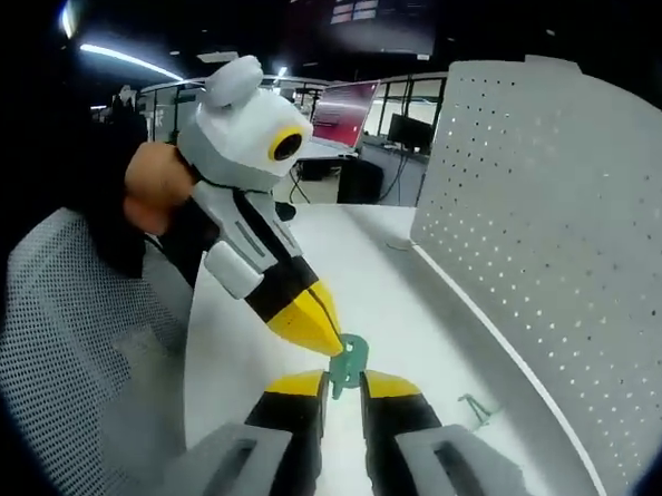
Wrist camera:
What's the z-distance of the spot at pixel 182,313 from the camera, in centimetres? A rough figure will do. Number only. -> 23
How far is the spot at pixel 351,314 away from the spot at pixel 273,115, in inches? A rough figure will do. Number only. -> 9
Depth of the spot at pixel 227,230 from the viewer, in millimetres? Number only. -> 112
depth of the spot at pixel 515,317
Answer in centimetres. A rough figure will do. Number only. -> 23
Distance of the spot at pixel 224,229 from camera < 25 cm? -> yes
